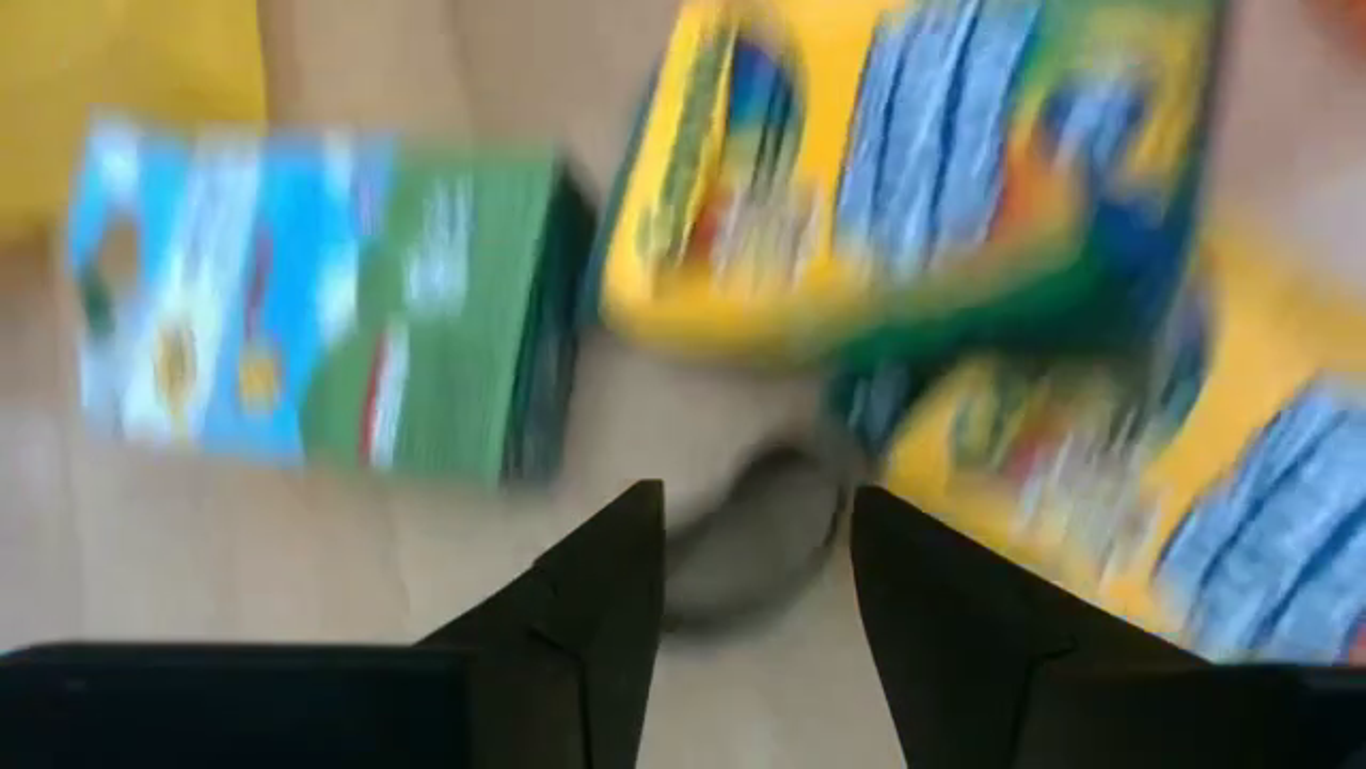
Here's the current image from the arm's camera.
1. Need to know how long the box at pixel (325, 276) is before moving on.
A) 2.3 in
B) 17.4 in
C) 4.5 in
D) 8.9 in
C) 4.5 in
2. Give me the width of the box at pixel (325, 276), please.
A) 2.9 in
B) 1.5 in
A) 2.9 in
